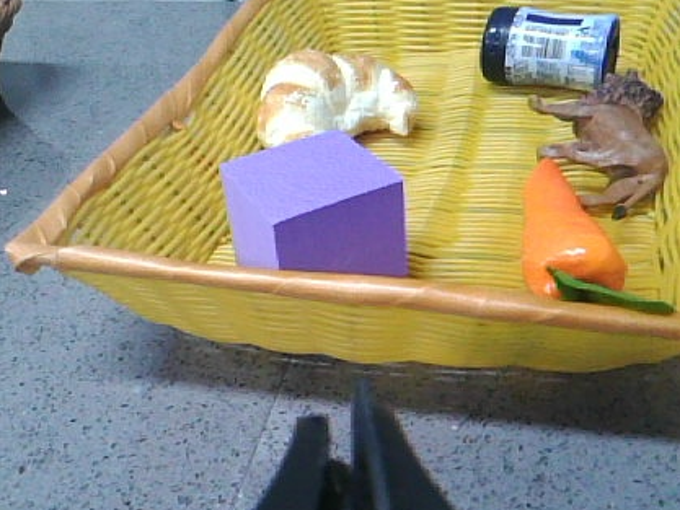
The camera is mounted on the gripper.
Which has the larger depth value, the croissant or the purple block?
croissant
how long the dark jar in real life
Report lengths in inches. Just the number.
3.2
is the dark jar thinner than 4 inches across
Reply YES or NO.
YES
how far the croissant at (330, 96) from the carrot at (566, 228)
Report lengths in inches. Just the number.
7.1
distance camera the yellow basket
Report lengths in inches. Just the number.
10.6
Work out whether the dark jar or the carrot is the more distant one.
dark jar
